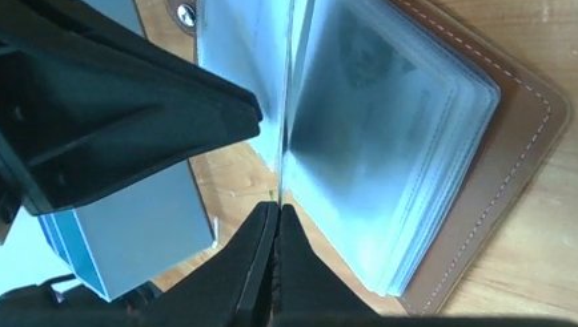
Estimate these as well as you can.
| the surface at (x=414, y=278) → the surface at (x=474, y=63) length | 3 in |
| the surface at (x=510, y=27) camera depth | 5 in |
| the surface at (x=96, y=116) to the surface at (x=510, y=27) straight line | 5 in |
| depth of the surface at (x=474, y=63) | 6 in |
| the surface at (x=96, y=116) distance from lens | 8 in |
| the surface at (x=440, y=76) to the surface at (x=59, y=116) straight line | 5 in |
